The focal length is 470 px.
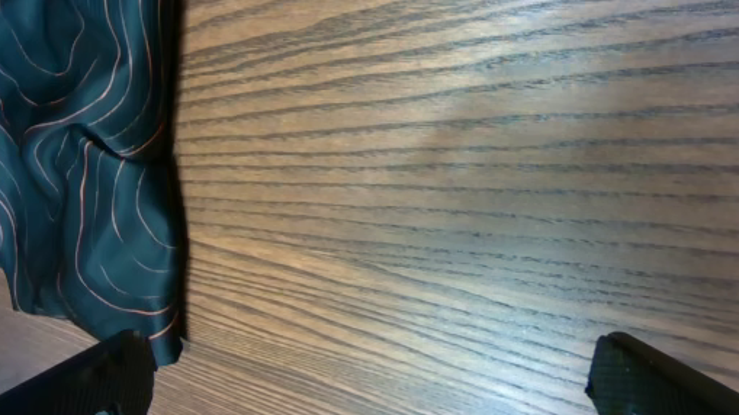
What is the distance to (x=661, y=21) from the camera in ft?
0.44

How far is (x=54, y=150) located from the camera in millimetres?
257

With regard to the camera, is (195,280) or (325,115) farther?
(195,280)

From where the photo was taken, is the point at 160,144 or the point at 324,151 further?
the point at 160,144

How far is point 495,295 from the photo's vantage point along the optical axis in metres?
0.18

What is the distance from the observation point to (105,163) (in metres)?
0.24

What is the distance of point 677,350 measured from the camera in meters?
0.16

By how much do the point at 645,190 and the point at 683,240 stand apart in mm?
20

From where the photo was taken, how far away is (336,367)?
235 millimetres

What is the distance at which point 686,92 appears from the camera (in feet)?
0.45

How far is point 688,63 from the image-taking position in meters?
0.13

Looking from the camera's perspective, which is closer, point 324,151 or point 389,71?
point 389,71

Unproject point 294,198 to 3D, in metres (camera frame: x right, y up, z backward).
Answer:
(-0.034, 0.004, -0.213)

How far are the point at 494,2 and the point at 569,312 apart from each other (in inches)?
4.46

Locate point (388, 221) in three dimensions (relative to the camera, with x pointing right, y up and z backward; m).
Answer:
(0.008, -0.005, -0.195)

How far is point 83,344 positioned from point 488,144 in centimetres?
32.3

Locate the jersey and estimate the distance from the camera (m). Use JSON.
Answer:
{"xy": [44, 115], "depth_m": 0.252}

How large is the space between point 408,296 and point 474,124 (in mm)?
79
